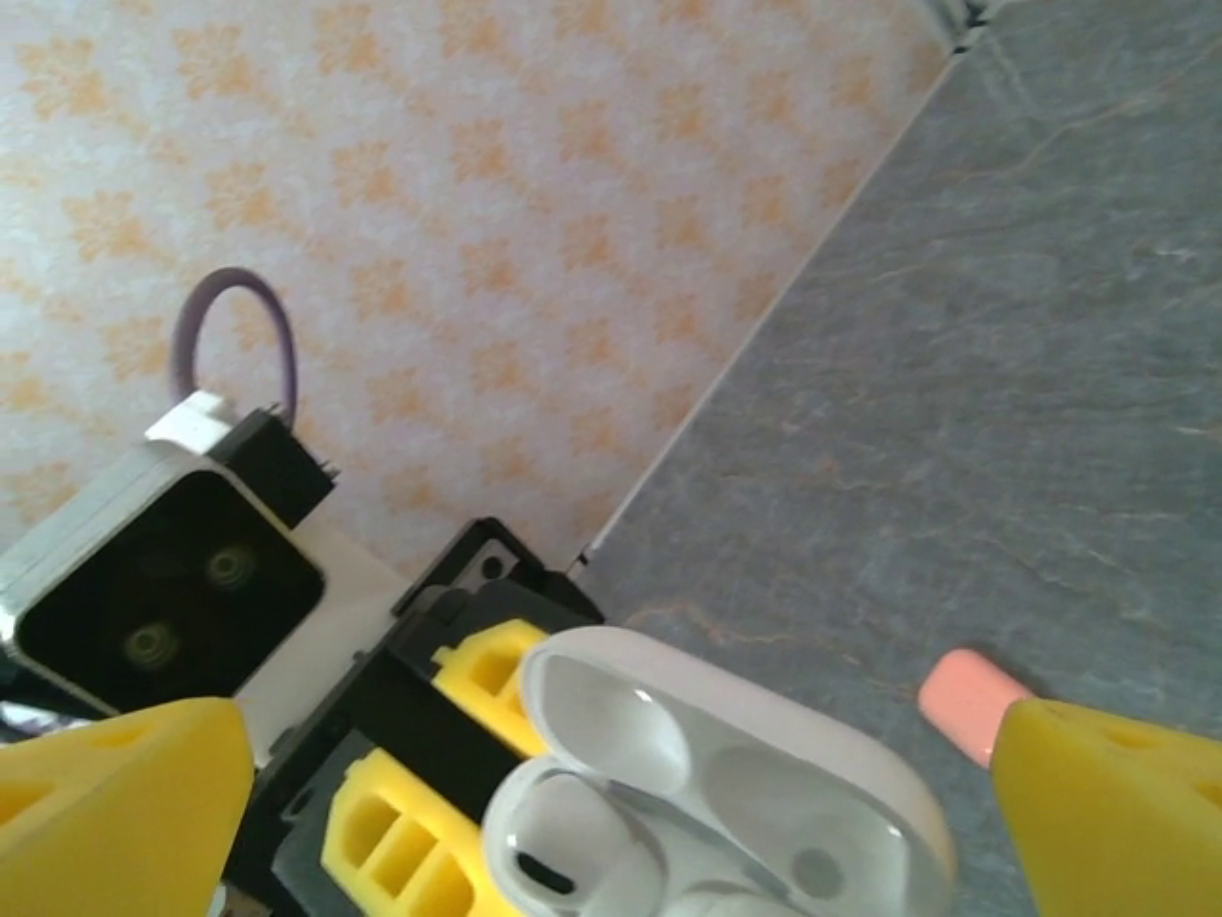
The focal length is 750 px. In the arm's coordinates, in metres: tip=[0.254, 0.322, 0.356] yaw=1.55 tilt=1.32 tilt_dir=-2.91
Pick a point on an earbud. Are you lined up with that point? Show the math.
Earbud: pixel (579, 860)
Spot straight below the gripper: (663, 750)
Offset right in the image ≈ -0.015 m
Offset up in the image ≈ -0.010 m
Image right, in the arm's axes = (cos(yaw), sin(yaw)) = (cos(1.55), sin(1.55)) = (0.021, 1.000)
Image up, in the arm's axes = (-sin(yaw), cos(yaw)) = (-1.000, 0.021)
Move = offset right × image right + offset up × image up = -0.015 × (0.021, 1.000) + (-0.010) × (-1.000, 0.021) = (0.010, -0.015) m
Goal = tip + move = (0.254, 0.322) + (0.010, -0.015) = (0.264, 0.307) m
Distance to move = √(0.010² + (-0.015)²) = 0.018 m
Lined up (within 0.02 m)? 0.018 < 0.02, so yes
